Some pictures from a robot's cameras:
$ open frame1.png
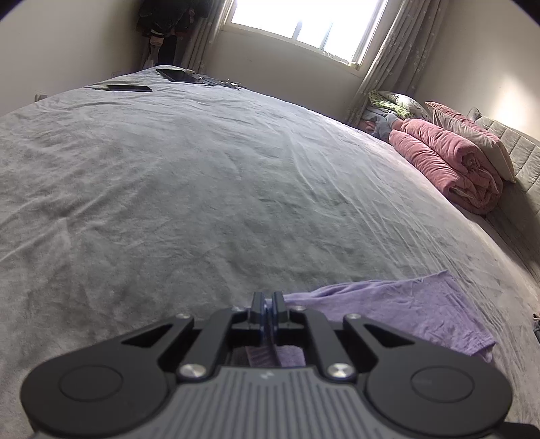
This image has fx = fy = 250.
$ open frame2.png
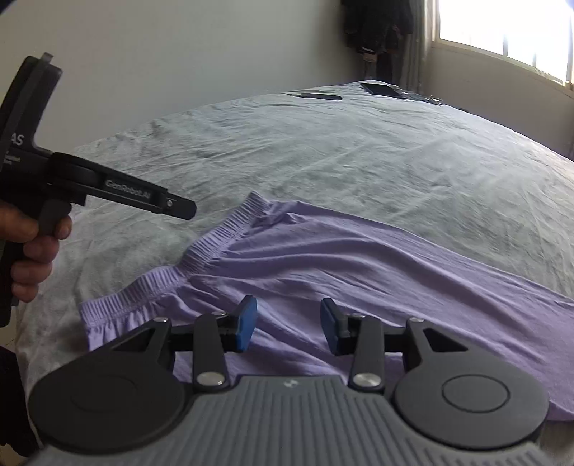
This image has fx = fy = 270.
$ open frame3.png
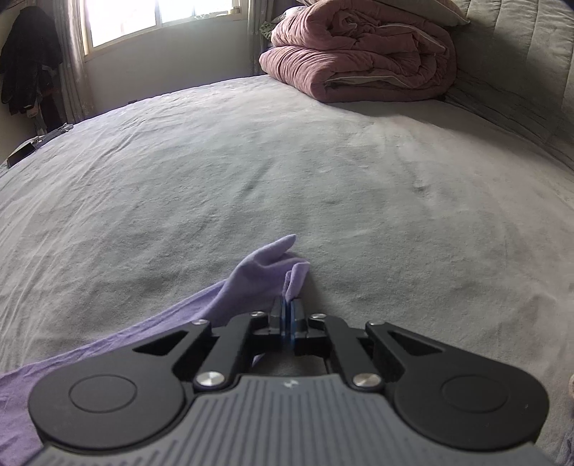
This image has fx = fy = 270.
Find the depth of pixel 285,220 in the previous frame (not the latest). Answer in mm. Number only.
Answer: 277
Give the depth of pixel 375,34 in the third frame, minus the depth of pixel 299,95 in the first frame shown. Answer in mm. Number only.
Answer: -1622
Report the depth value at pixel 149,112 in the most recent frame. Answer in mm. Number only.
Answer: 693
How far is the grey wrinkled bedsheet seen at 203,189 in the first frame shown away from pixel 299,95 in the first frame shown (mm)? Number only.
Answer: 2305
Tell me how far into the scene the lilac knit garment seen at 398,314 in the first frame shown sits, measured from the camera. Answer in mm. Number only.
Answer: 232
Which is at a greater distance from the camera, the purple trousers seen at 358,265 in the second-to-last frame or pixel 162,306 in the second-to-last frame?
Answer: purple trousers seen at 358,265 in the second-to-last frame
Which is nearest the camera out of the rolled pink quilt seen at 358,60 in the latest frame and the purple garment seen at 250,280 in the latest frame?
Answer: purple garment
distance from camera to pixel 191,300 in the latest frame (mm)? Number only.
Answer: 171
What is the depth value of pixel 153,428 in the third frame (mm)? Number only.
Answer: 36
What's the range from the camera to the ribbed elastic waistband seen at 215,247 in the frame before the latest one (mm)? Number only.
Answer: 231
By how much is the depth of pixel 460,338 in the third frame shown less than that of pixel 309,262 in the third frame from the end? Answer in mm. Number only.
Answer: 123
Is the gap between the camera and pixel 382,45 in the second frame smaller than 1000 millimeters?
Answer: No
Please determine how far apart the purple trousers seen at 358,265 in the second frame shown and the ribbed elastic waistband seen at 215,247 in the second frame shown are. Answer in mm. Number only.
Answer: 126
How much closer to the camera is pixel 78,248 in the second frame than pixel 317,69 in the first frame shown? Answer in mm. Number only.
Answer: 1749
